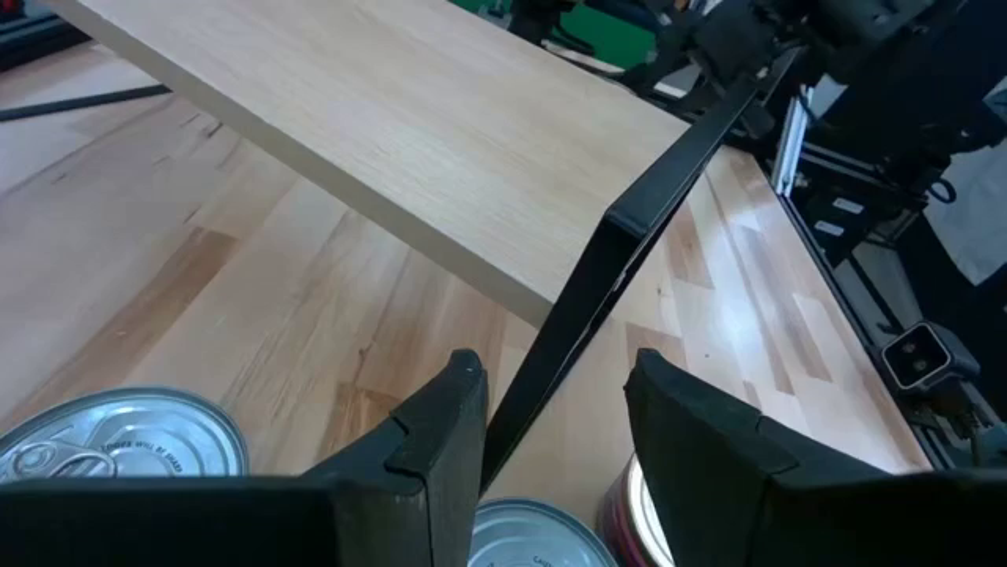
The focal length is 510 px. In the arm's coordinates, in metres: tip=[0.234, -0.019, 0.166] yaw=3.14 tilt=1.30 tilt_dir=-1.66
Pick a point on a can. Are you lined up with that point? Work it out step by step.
Can: pixel (128, 432)
Spot straight below the gripper: below the picture
Gap right in the picture ≈ -0.132 m
Gap up in the picture ≈ 0.056 m
Picture right, in the arm's axes = (cos(yaw), sin(yaw)) = (cos(3.14), sin(3.14)) = (-1.000, 0.002)
Picture up, in the arm's axes = (-sin(yaw), cos(yaw)) = (-0.002, -1.000)
Move = gap right × picture right + gap up × picture up = -0.132 × (-1.000, 0.002) + 0.056 × (-0.002, -1.000) = (0.132, -0.056) m
New position = tip + move = (0.234, -0.019) + (0.132, -0.056) = (0.366, -0.075) m
Distance to move = √(0.132² + (-0.056)²) = 0.143 m
Lined up (within 0.02 m)? 0.143 ≥ 0.02, so no
